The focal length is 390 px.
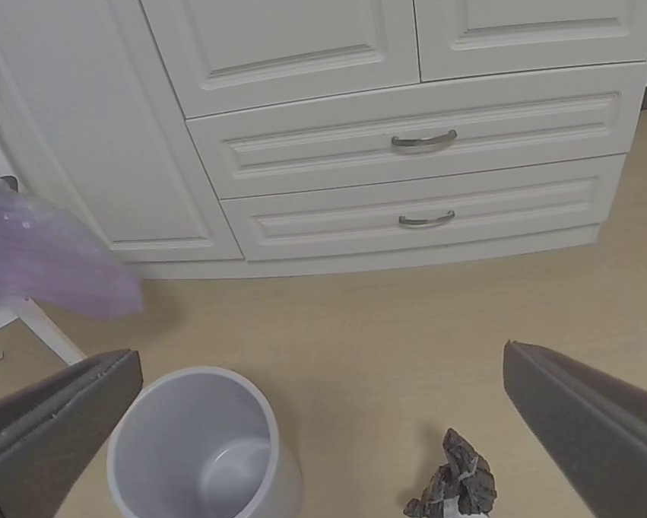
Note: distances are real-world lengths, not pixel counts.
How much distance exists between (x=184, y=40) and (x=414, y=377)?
69.7 cm

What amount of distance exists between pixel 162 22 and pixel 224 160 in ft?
0.87

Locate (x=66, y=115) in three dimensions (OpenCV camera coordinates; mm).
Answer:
(-491, -249, 628)

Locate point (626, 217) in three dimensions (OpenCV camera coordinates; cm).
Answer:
(74.7, -6.4, 83.6)

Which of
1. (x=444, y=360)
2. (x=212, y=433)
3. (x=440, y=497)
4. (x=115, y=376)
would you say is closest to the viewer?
(x=115, y=376)

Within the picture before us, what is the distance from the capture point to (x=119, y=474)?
46.1 centimetres

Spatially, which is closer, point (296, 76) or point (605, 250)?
point (296, 76)

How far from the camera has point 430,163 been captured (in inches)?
26.02

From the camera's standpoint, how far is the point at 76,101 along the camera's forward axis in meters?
0.60

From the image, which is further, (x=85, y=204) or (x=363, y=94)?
(x=85, y=204)

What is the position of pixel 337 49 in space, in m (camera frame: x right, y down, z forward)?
(0.023, -0.301, 0.518)

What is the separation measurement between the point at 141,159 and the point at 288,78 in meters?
0.34

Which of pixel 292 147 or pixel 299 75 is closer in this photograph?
pixel 299 75

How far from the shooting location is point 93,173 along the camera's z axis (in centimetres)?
73.2

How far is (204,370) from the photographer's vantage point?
0.54m

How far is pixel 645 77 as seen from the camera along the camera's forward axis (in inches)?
19.61

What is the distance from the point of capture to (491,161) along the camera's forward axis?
64.9 cm

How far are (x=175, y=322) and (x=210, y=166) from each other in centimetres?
41.1

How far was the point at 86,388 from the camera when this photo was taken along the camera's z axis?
7.5 cm

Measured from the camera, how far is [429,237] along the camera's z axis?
804mm

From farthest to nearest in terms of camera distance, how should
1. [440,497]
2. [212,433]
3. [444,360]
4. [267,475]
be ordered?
[444,360] → [212,433] → [440,497] → [267,475]

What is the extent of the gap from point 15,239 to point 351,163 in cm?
54.6

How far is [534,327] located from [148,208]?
0.82 meters
